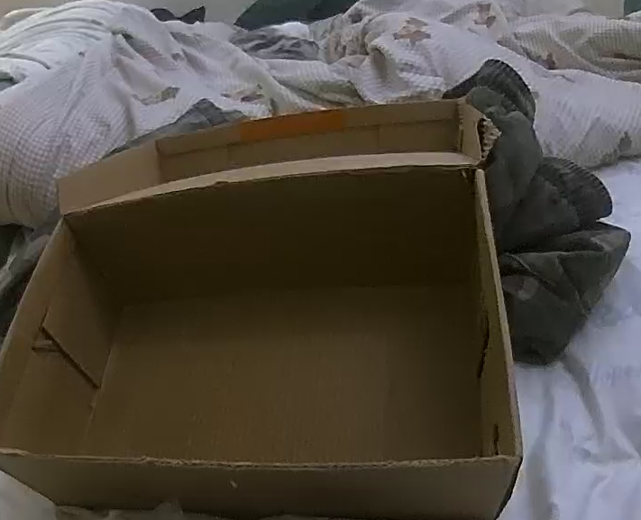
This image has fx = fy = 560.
Prompt: Estimate the depth separation of point (72, 106) relative to point (499, 426).
Response: 43.6 cm

Prompt: Which is further off, point (633, 488) or point (80, 62)?
Response: point (80, 62)

Prompt: From the viewpoint of this shot, is point (188, 307) under 20 cm away? Write 1 for yes and 0 for no.
Response: 0

Prompt: Please compare point (525, 474) and point (338, 217) and say which is nearer to the camera.
Response: point (525, 474)

